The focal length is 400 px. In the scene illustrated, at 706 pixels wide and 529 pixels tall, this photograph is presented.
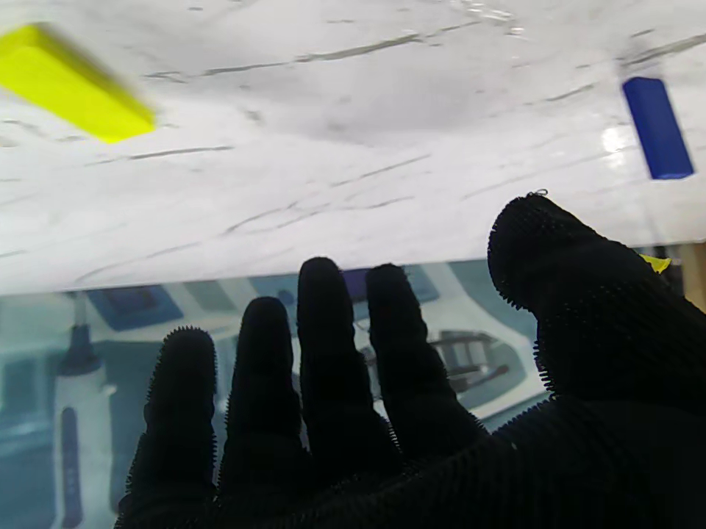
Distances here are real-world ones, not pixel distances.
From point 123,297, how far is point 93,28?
1.553ft

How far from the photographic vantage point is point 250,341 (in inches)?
4.93

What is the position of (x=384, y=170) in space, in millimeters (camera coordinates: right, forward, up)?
(16, 206, 48)

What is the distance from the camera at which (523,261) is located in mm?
75

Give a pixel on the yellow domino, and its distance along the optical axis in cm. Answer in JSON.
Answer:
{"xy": [59, 82], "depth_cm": 10.9}

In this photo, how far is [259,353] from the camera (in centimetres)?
12.1

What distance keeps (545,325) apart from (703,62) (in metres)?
0.153

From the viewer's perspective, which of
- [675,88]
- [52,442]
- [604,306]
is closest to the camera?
[604,306]

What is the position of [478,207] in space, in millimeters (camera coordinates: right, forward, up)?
(91, 288, 42)

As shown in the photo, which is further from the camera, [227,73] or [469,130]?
[469,130]

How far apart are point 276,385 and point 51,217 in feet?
0.550

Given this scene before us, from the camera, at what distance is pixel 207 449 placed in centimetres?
11.4

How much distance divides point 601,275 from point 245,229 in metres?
0.230

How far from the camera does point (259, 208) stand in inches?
9.21

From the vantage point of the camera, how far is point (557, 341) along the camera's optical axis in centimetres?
6.4

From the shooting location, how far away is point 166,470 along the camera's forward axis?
0.106m

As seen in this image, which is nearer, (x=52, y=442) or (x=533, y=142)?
(x=533, y=142)

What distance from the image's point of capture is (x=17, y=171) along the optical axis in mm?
160
